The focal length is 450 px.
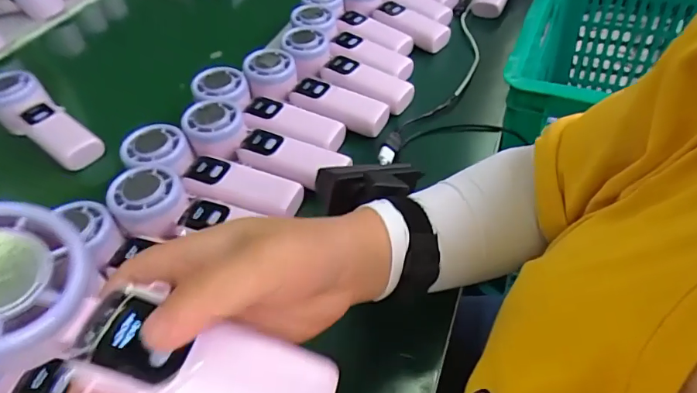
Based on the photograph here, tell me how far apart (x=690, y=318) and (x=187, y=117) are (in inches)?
16.46

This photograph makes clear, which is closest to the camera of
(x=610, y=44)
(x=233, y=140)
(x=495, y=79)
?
(x=233, y=140)

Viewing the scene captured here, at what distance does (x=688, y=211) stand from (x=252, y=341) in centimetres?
20.2

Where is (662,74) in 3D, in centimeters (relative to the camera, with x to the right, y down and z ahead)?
(15.7, -6.1, 20.8)

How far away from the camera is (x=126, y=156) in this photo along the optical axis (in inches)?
16.67

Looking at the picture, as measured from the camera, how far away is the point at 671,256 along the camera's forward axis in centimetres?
17.9

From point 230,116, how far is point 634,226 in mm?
360

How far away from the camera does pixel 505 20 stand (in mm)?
595

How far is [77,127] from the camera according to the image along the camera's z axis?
52.2cm

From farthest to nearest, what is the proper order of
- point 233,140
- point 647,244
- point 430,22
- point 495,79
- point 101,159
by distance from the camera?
point 495,79 > point 430,22 > point 101,159 > point 233,140 > point 647,244

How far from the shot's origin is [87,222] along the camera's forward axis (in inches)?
14.71

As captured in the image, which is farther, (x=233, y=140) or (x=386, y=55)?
(x=386, y=55)

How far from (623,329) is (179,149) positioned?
379mm

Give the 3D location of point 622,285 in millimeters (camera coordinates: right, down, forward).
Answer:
(123, 40, 193)

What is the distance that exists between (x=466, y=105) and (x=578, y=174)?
397 millimetres

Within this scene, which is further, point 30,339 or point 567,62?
point 567,62

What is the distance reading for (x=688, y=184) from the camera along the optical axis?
18.8 cm

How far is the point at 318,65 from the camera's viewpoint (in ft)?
1.713

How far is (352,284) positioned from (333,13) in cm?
43.6

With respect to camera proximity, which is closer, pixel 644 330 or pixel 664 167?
pixel 644 330

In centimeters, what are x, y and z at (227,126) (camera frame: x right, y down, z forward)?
(-11.3, -6.7, 43.4)

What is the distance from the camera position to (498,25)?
1.933 feet

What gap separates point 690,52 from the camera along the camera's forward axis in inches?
7.63
